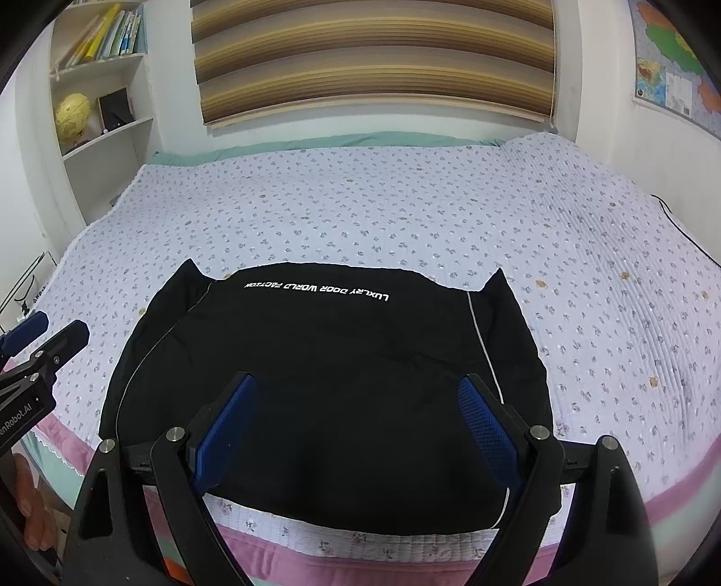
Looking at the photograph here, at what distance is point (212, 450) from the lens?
67 mm

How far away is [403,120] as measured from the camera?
854 mm

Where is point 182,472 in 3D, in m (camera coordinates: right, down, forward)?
(-0.044, 0.044, 0.052)

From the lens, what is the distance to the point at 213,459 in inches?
2.61

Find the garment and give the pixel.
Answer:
(342, 387)

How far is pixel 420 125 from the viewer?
856 millimetres

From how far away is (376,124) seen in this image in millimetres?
874

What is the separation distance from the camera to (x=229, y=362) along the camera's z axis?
251 millimetres

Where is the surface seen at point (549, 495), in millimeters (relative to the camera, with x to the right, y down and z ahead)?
(48, 46, 41)

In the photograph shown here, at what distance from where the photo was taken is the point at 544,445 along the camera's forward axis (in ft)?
0.193

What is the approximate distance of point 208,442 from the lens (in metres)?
0.066
